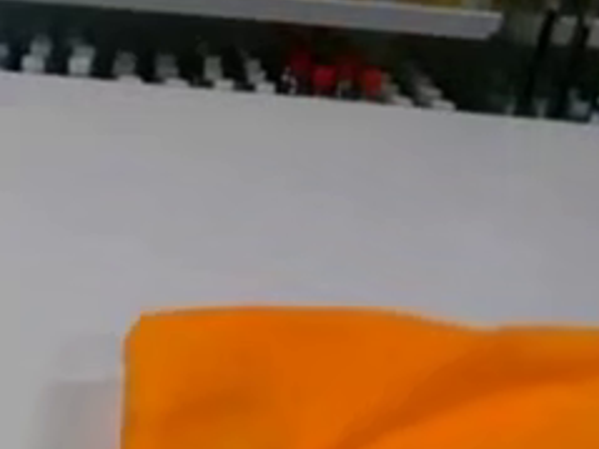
pixel (x=156, y=284) z-depth = 34cm.
pixel (x=13, y=209) depth from viewpoint = 37cm.
sensor-to-pixel (x=196, y=28) distance = 147cm.
